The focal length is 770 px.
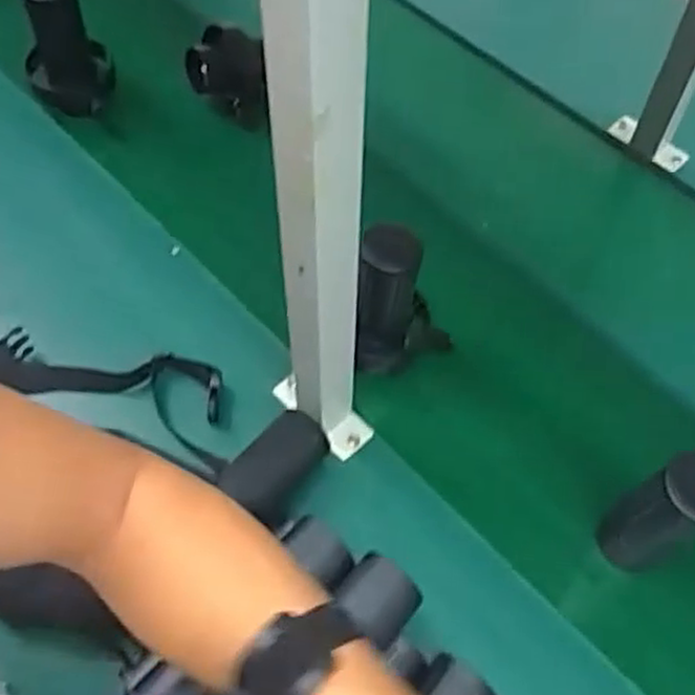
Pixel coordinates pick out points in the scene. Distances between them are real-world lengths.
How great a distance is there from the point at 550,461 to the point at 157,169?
0.556 meters

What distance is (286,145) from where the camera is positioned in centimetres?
41.1

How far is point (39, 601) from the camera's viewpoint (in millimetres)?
633

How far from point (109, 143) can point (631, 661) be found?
789mm

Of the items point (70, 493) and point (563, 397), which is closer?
point (70, 493)

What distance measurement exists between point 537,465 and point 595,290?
13.12 inches

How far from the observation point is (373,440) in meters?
0.717

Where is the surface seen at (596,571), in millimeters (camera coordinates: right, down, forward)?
(223, 197, 680)

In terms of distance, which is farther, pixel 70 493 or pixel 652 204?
pixel 652 204

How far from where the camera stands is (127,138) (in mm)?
932

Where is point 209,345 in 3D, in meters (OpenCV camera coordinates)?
(-0.140, -0.004, 0.805)

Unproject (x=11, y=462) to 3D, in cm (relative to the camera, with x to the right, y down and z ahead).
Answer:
(-13.3, 4.5, 32.0)

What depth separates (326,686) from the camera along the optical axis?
32.6 cm

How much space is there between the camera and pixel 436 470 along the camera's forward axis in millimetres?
717

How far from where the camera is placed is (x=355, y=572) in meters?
0.570

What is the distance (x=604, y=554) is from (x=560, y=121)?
0.560 meters

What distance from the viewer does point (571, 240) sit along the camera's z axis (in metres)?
0.972

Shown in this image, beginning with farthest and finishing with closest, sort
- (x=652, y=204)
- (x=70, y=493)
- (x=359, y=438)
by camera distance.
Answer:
(x=652, y=204) > (x=359, y=438) > (x=70, y=493)

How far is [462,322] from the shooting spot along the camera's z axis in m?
0.835

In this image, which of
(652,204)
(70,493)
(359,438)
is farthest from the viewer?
(652,204)

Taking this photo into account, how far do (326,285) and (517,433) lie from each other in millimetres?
321

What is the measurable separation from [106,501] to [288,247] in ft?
0.681
